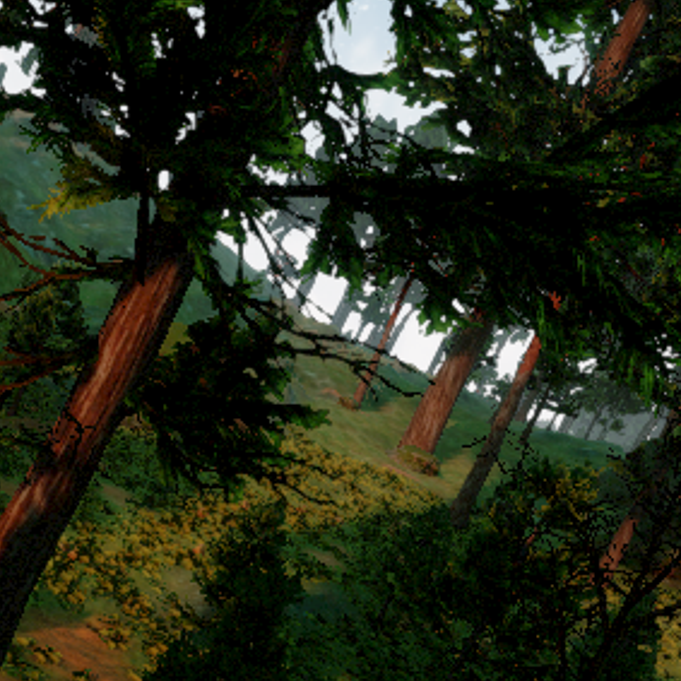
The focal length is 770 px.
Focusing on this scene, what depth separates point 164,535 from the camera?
63.2ft

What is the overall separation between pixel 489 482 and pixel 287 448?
15.5 metres

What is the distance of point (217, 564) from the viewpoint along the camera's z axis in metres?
13.9

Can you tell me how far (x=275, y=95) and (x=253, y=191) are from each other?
82cm

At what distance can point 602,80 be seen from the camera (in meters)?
47.6

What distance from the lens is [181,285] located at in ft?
20.8

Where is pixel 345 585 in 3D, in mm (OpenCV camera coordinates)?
(82, 6831, 20949)

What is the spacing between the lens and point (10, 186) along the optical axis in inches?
2566

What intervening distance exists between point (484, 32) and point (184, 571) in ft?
129

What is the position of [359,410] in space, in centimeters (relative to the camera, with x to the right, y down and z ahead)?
(98, 515, 5488)

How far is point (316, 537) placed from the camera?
25065 millimetres

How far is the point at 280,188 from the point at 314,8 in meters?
1.40

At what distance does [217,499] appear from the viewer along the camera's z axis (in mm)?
25747

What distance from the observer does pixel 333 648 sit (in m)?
17.6

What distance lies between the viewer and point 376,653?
18.4m

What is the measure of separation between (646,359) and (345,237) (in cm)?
252

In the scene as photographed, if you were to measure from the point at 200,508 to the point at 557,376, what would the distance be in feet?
124

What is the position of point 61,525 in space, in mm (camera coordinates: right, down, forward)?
(-2279, 1512, 5852)
